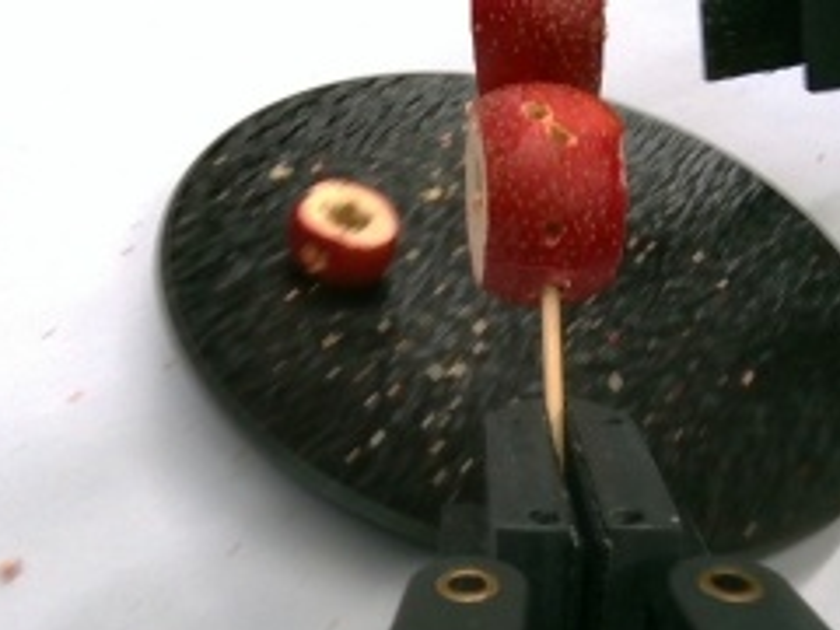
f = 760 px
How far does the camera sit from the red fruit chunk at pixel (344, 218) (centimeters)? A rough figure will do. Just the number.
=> 21
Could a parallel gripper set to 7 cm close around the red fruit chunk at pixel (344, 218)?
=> Yep
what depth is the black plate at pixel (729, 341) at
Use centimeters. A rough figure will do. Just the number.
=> 23
